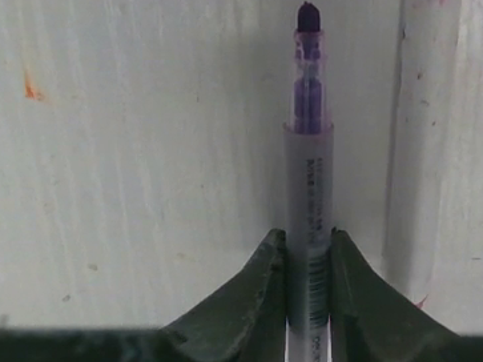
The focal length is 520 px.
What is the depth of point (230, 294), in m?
0.10
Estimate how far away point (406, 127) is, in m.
0.13
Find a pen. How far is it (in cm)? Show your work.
Position in the image: (308, 131)
Endpoints: (288, 194), (330, 194)
Size in pixels = 330 - 288 = 42 px
Physical size: about 1.0 cm
Distance from the camera = focal length * physical size / size in pixels = 520 * 1.0 / 42 = 12.4 cm
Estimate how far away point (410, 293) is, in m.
0.15
